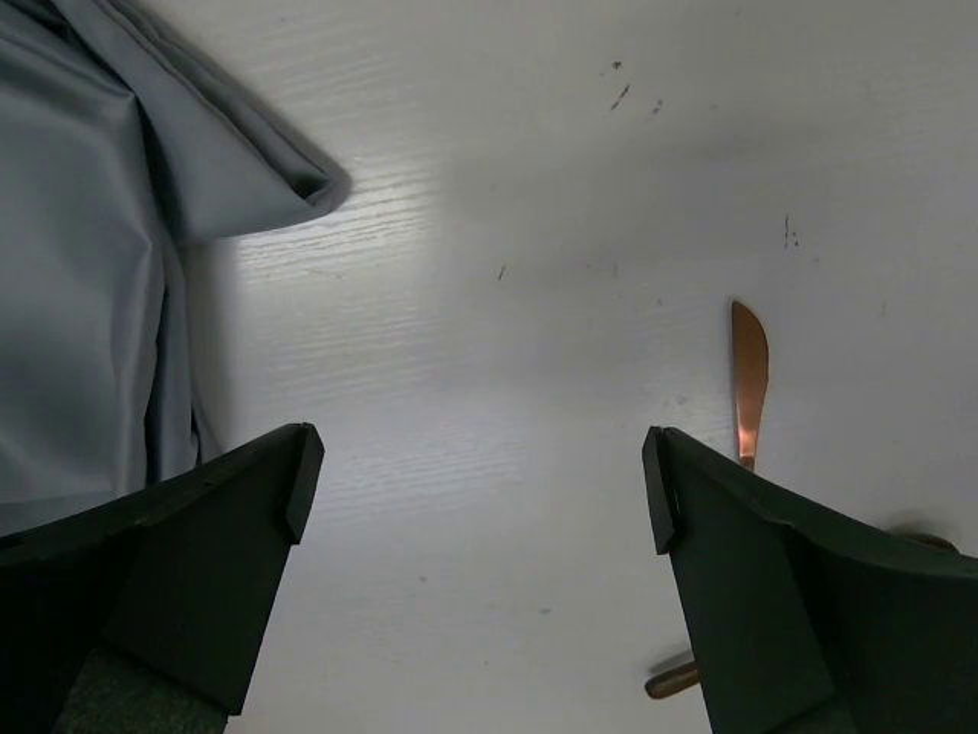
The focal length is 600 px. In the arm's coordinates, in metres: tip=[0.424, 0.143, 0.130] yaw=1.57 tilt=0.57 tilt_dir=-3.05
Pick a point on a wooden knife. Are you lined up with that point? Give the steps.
Wooden knife: at (748, 383)
Where the gripper would land: (506, 328)
Error right in the image ≈ 0.106 m
Error up in the image ≈ -0.025 m
Image right, in the arm's axes = (cos(yaw), sin(yaw)) = (cos(1.57), sin(1.57)) = (0.001, 1.000)
Image up, in the arm's axes = (-sin(yaw), cos(yaw)) = (-1.000, 0.001)
Move = error right * image right + error up * image up = 0.106 * (0.001, 1.000) + (-0.025) * (-1.000, 0.001) = (0.025, 0.106) m
New position = tip + move = (0.424, 0.143) + (0.025, 0.106) = (0.449, 0.249) m
Length of the move = sqrt(0.025^2 + 0.106^2) = 0.109 m
Lined up (within 0.02 m)? 0.109 >= 0.02, so no
